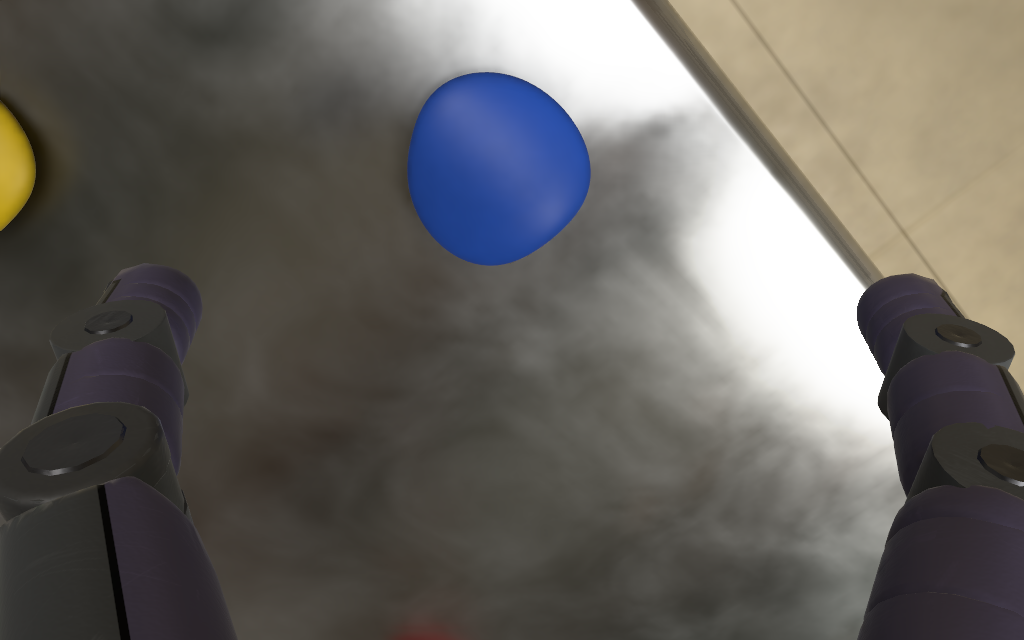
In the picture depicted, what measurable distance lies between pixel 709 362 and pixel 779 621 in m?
0.162

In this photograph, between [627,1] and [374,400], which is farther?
[374,400]

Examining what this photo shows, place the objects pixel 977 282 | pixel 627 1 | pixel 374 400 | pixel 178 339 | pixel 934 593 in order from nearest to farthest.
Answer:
pixel 934 593, pixel 178 339, pixel 627 1, pixel 374 400, pixel 977 282

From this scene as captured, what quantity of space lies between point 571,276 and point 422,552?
0.145 metres

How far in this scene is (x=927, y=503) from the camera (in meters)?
0.080

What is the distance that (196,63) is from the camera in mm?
190

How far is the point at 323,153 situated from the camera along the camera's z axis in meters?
0.204

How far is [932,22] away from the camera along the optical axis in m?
0.994

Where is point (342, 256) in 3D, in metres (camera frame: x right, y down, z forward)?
(-0.056, -0.021, 0.221)

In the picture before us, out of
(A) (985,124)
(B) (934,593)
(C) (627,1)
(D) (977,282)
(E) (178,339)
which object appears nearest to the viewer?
(B) (934,593)

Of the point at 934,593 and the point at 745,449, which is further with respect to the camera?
the point at 745,449

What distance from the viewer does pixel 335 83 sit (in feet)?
0.637

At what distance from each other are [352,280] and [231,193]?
0.046 metres

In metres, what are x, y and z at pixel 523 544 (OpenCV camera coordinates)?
(0.005, 0.098, 0.291)

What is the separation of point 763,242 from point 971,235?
1193mm

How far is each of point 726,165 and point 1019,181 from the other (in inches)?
47.92

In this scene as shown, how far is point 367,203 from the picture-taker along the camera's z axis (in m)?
0.213

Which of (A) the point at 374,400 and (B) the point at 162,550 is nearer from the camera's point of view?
(B) the point at 162,550

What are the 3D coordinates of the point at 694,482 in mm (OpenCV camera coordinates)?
(76, 67, 278)

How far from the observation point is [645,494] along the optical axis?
0.918 ft

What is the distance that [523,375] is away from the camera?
0.812 ft

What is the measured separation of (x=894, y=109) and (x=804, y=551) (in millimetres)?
990

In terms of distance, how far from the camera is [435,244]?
220mm
